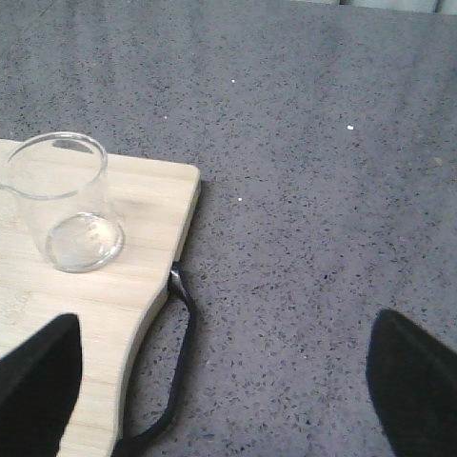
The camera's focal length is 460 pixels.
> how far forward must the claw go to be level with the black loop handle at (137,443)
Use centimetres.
5.5
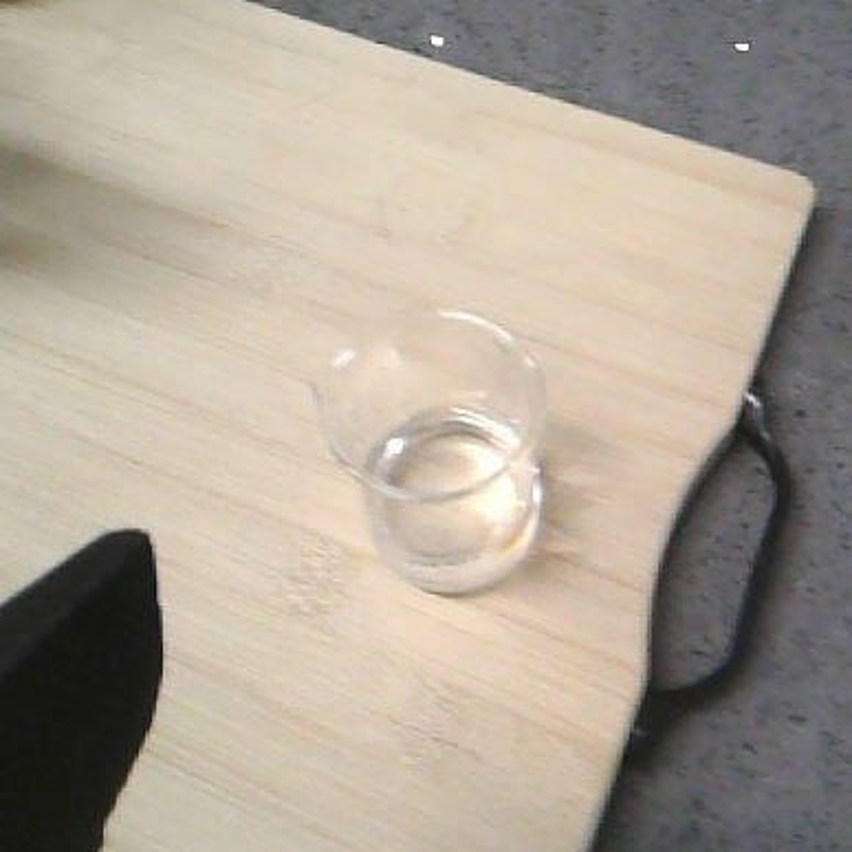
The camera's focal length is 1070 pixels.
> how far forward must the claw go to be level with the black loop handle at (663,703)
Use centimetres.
11.3
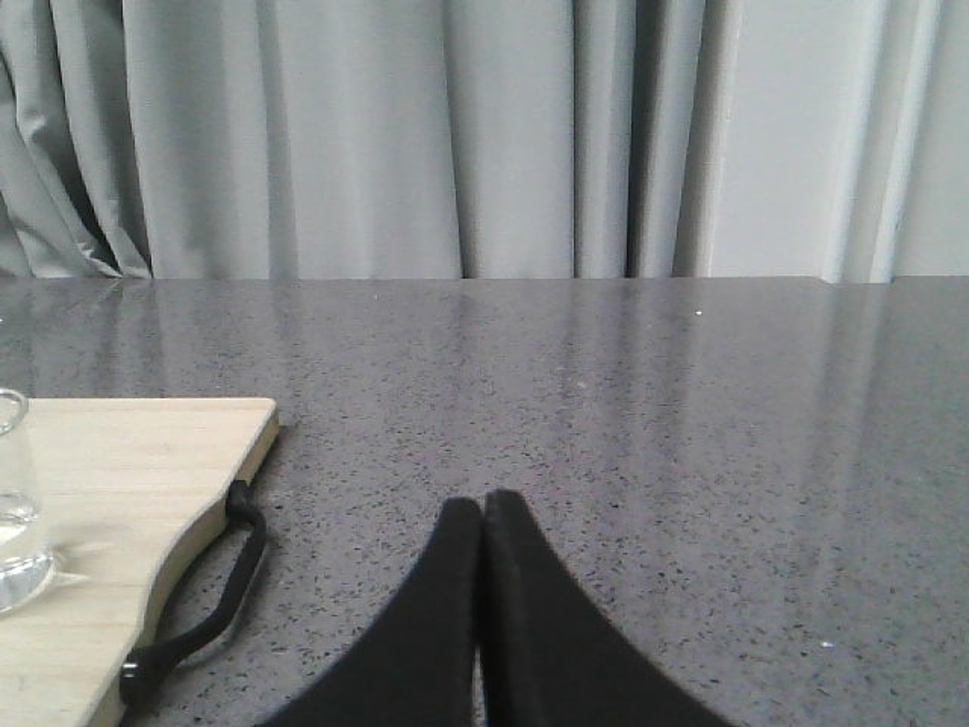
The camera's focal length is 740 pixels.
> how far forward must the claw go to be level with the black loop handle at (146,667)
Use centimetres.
7.4
